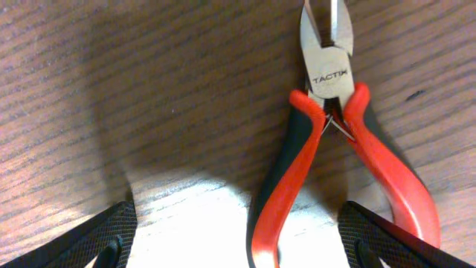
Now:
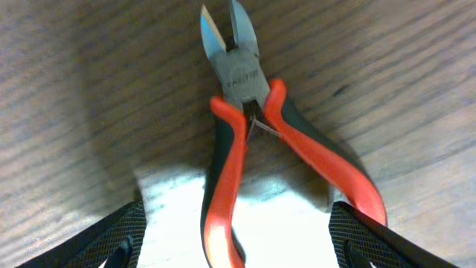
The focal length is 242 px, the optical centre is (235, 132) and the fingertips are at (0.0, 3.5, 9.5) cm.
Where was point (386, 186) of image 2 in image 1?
[447, 199]
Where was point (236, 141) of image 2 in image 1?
[314, 136]
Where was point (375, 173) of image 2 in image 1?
[438, 183]
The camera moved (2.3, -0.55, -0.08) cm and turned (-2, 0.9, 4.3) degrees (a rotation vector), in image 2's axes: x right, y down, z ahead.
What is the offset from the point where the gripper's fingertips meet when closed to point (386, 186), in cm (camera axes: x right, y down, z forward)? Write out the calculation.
Same point in image 1: (447, 199)
Lens distortion: small
Corrected for the turn = (447, 199) rotated by (2, -0.9, -4.3) degrees = (443, 174)
Parallax in x = 443 - 386 = 57 px
Pixels from centre = 443 - 235 = 208 px
Depth = (focal length · move right - pixels from centre · move ahead) / parallax = (242 · 2.3 - 208 · (-0.08)) / 57 = (556.6 - (-16.64)) / 57 = 573.24 / 57 = 10.1 cm
Right of the camera = (x - centre x) · depth / focal length = (386 - 235) · 10.1 / 242 = 6.3 cm
Down from the camera = (y - centre y) · depth / focal length = (186 - 132) · 10.1 / 242 = 2.3 cm
Offset = (right, down, depth) - fingertips = (6.3, 2.3, 10.1) - (0.0, 3.5, 9.5) = (6.3, -1.2, 0.6) cm
Between the fingers? no
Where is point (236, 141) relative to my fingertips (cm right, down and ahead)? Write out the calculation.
Same point in image 1: (314, 136)
Lens distortion: small
Corrected for the turn = (314, 136) rotated by (2, -0.9, -4.3) degrees = (310, 122)
Parallax in x = 310 - 236 = 74 px
Pixels from centre = 310 - 235 = 75 px
Depth = (focal length · move right - pixels from centre · move ahead) / parallax = (242 · 2.3 - 75 · (-0.08)) / 74 = (556.6 - (-6)) / 74 = 562.6 / 74 = 7.6 cm
Right of the camera = (x - centre x) · depth / focal length = (236 - 235) · 7.6 / 242 = 0.0 cm
Down from the camera = (y - centre y) · depth / focal length = (141 - 132) · 7.6 / 242 = 0.3 cm
Offset = (right, down, depth) - fingertips = (0.0, 0.3, 7.6) - (0.0, 3.5, 9.5) = (0.0, -3.2, -1.9) cm
Between the fingers? no
